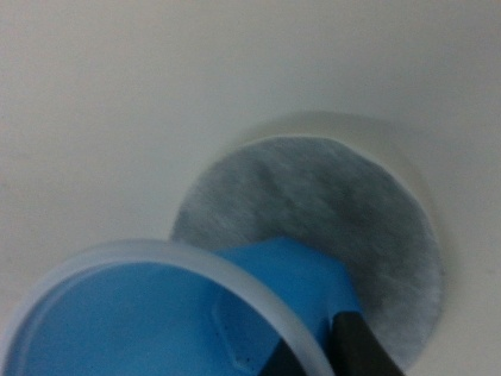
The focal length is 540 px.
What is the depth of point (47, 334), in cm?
16.7
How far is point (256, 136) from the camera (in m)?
0.170
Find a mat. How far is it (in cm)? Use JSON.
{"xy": [355, 226], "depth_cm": 16.0}
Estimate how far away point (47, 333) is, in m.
0.167
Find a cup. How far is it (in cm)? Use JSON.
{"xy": [130, 346], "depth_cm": 16.3}
